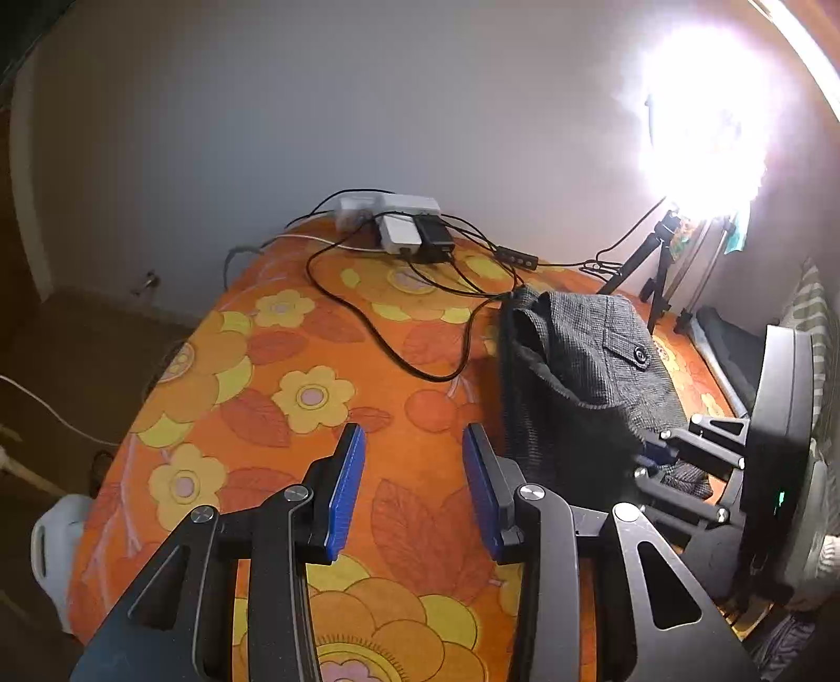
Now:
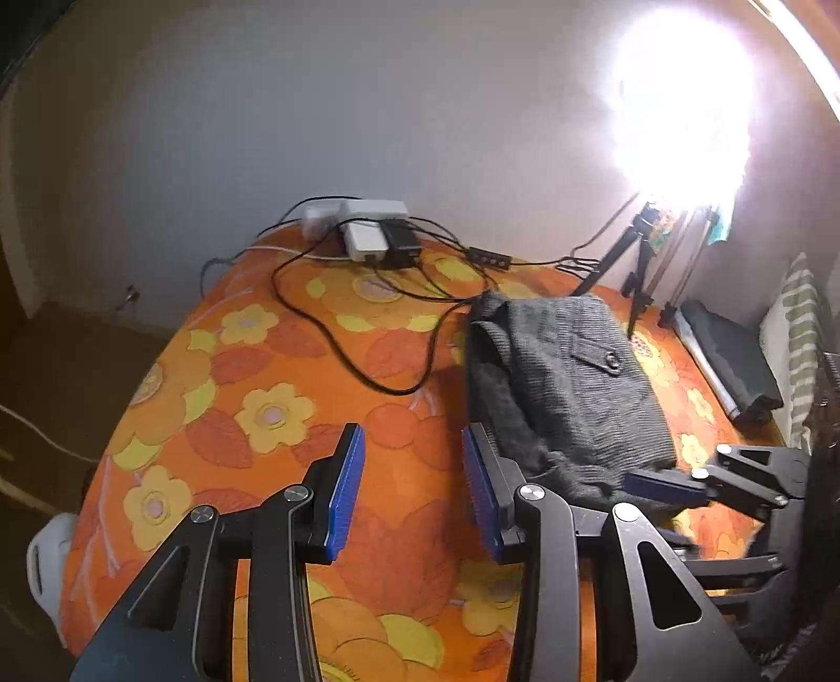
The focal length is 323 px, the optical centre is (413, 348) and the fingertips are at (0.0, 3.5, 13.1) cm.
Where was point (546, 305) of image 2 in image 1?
[582, 299]
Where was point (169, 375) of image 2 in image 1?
[200, 356]
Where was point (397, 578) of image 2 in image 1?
[436, 560]
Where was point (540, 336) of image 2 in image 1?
[576, 327]
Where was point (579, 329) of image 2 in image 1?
[610, 323]
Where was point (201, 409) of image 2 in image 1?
[236, 389]
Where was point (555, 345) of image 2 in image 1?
[590, 336]
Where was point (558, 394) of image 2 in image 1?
[596, 377]
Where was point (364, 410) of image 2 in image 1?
[403, 395]
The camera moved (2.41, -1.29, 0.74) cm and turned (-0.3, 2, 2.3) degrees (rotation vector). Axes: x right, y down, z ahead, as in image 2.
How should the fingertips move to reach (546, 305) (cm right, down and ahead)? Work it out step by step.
Match in image 1: (582, 299)
Lens distortion: too large to triangulate
Estimated depth: about 29.4 cm
Right of the camera: about 13.0 cm
Down from the camera: about -4.1 cm
Offset = (right, down, depth) - fingertips = (13.0, -4.1, 29.4) - (0.0, 3.5, 13.1) = (13.0, -7.6, 16.3) cm
Would the fingertips close on that exact spot? no
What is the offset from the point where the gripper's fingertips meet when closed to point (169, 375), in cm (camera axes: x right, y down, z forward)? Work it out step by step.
Match in image 1: (200, 356)
Lens distortion: too large to triangulate
Estimated depth: about 23.9 cm
Right of the camera: about -22.9 cm
Down from the camera: about 2.6 cm
Offset = (right, down, depth) - fingertips = (-22.9, 2.6, 23.9) - (0.0, 3.5, 13.1) = (-22.9, -0.9, 10.8) cm
Would the fingertips close on that exact spot? no
